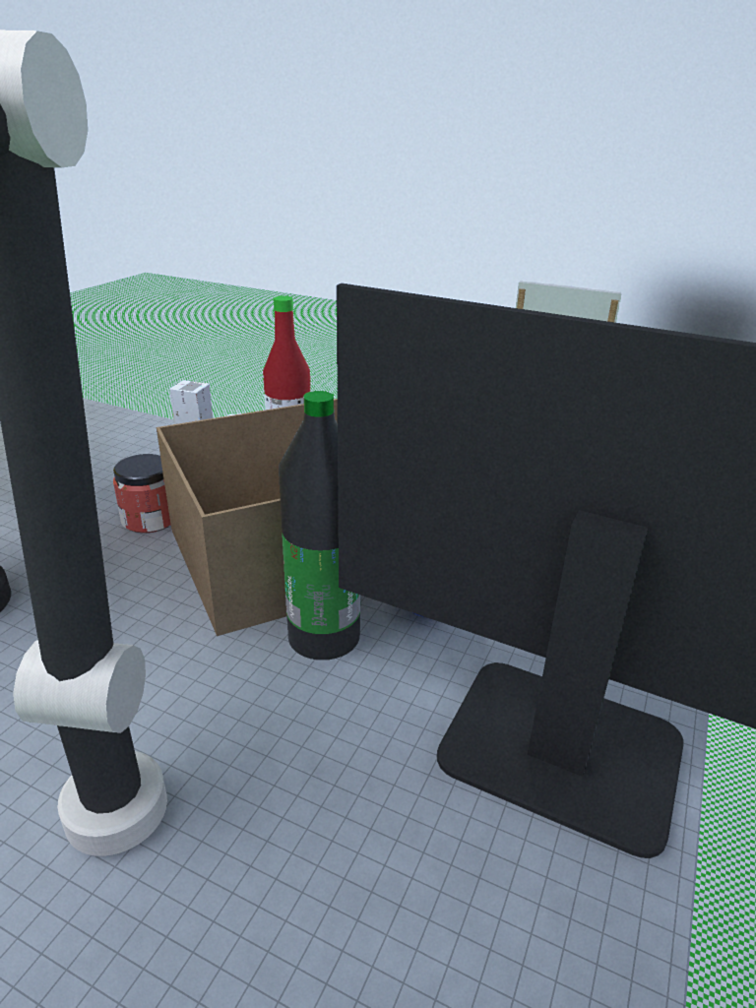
Answer this for the image: the jar at 142,493 closer to the camera than the bottle at 315,538?
No.

The monitor at 497,506 — depth, in cm?
60.5 cm.

Determine whether pixel 607,701 or pixel 427,626 is closer to the camera.
Pixel 607,701.

In terms of distance to the camera, which is greater: pixel 429,393 or pixel 4,465?
Pixel 4,465.

For pixel 324,379 and pixel 713,749, which is farther from the camera?
Pixel 324,379.

Pixel 118,781 — depth, in cm?
58.2 cm.

